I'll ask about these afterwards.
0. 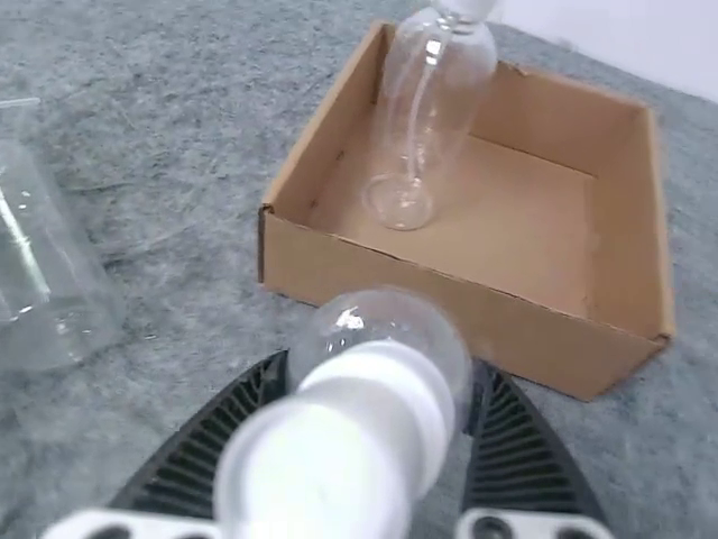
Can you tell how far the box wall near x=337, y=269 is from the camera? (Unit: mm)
196
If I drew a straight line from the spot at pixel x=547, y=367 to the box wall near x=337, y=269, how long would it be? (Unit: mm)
95
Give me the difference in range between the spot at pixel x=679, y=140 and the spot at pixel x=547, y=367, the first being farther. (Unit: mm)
137
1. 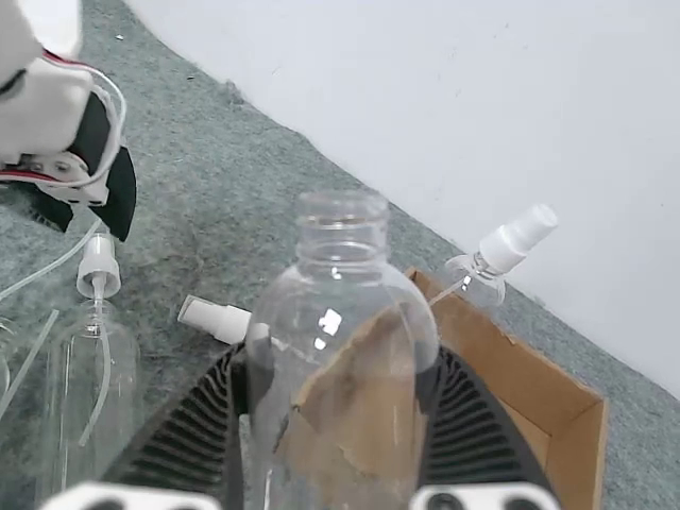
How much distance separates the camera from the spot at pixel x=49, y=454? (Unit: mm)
220
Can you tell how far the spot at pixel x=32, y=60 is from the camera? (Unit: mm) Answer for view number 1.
164
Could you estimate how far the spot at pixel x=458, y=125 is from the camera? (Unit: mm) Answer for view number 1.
438
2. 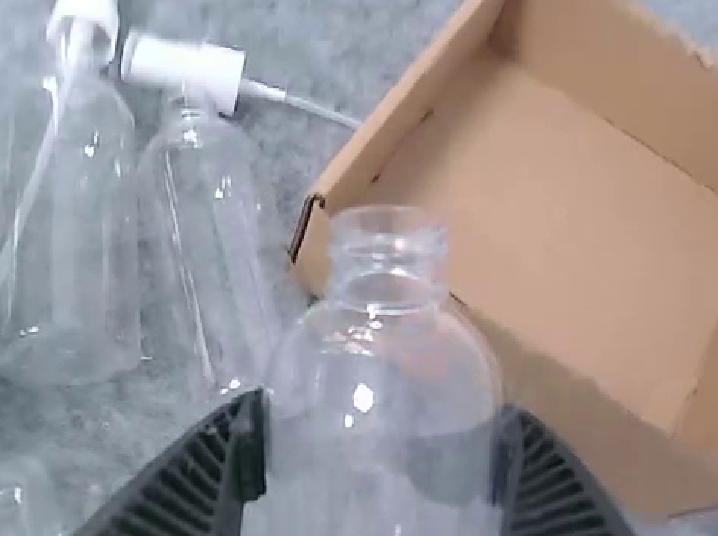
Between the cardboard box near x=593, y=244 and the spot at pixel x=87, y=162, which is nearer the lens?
spot at pixel x=87, y=162
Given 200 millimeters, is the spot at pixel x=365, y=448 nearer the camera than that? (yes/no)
Yes.
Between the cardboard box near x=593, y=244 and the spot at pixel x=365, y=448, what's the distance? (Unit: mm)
211
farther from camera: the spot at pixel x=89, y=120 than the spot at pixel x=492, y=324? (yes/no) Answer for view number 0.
Yes.
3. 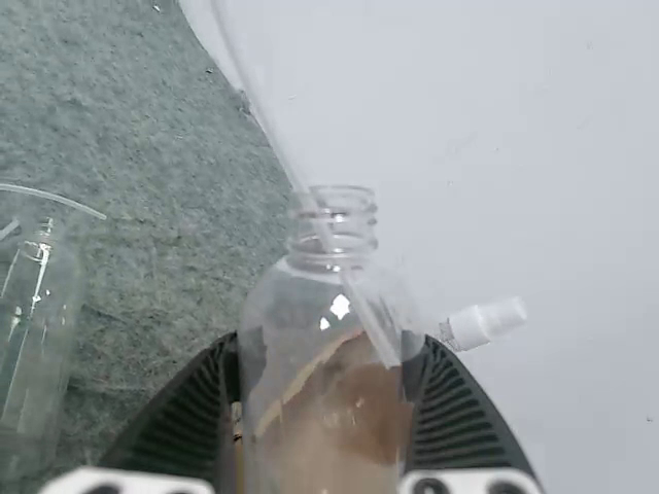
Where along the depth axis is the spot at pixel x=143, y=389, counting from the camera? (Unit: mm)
231
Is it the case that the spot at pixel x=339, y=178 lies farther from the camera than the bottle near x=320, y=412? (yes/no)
Yes.
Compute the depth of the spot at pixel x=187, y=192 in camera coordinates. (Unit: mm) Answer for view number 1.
388
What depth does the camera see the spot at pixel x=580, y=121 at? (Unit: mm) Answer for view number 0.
285
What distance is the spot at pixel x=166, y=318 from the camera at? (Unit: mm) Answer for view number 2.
235
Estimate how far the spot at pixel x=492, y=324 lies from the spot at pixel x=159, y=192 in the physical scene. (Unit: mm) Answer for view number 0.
167
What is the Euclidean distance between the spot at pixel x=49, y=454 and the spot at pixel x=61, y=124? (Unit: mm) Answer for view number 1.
149
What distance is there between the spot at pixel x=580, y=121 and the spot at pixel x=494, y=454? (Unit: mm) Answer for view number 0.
243
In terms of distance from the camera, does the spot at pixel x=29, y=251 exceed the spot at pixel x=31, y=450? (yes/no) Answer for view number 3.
Yes.
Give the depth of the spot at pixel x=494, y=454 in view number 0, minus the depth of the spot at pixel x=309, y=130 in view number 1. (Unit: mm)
-421
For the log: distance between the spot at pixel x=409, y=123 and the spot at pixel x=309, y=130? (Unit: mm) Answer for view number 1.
116
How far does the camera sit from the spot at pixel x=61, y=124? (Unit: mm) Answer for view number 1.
182
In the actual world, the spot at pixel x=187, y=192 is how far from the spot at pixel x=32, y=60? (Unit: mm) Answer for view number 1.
225
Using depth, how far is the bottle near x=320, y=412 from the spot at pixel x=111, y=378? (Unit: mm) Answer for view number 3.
148
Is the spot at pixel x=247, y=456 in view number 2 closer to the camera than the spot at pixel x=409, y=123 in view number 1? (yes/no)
Yes.
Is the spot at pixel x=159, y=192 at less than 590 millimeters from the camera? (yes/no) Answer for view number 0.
Yes.
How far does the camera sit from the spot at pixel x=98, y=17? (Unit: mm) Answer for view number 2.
282
